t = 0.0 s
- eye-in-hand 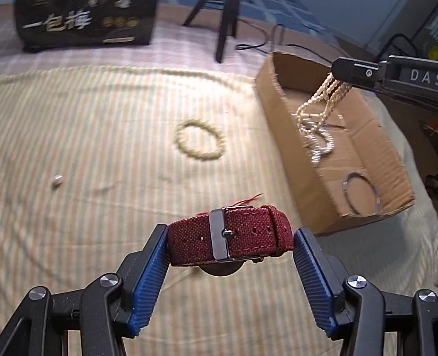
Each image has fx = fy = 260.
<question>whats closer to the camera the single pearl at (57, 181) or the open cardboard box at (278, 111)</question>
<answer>the single pearl</answer>
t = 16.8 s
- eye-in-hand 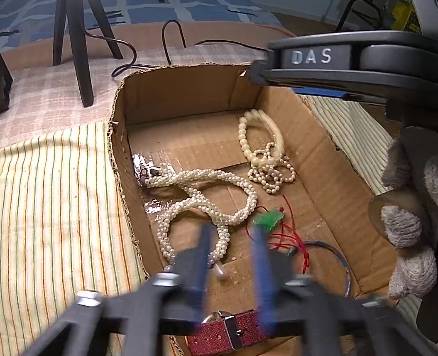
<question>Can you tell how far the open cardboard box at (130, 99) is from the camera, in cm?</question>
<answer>around 22.8 centimeters</answer>
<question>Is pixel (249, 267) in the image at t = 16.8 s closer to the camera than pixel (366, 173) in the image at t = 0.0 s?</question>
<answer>yep</answer>
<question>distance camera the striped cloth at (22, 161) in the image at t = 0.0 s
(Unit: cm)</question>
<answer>around 21.4 centimeters</answer>
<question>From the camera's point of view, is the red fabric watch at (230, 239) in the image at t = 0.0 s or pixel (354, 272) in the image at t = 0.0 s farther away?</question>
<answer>pixel (354, 272) in the image at t = 0.0 s</answer>
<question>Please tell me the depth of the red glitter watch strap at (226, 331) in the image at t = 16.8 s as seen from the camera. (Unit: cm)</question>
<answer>around 11.5 centimeters</answer>
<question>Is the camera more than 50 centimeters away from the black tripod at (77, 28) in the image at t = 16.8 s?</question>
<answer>nope</answer>
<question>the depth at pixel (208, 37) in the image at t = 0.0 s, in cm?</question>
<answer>around 43.3 centimeters</answer>
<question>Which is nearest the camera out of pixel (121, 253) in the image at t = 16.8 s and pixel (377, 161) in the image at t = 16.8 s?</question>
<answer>pixel (121, 253) in the image at t = 16.8 s</answer>
